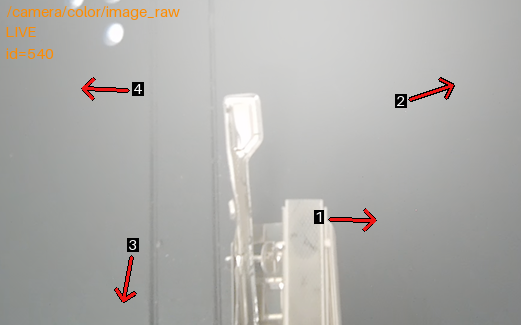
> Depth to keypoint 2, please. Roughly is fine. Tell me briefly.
The range from the camera to keypoint 2 is 118 mm.
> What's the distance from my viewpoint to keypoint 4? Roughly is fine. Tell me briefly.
Along the camera's viewing axis, keypoint 4 is 145 mm out.
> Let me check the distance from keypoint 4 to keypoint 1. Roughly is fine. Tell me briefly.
As the crow flies, keypoint 4 to keypoint 1 is 105 mm.
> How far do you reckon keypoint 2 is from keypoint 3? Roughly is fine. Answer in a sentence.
The vector from keypoint 2 to keypoint 3 has a length of 117 mm.
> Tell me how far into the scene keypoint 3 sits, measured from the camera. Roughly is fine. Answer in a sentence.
The distance from the camera to keypoint 3 comes out to 130 mm.
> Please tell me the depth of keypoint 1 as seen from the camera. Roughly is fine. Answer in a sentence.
The distance from the camera to keypoint 1 comes out to 116 mm.
